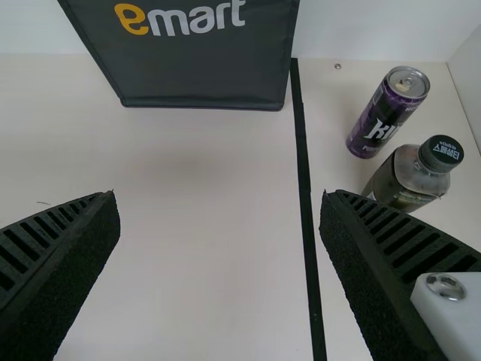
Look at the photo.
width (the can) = 5.6 centimeters.
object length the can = 15.7 centimeters.
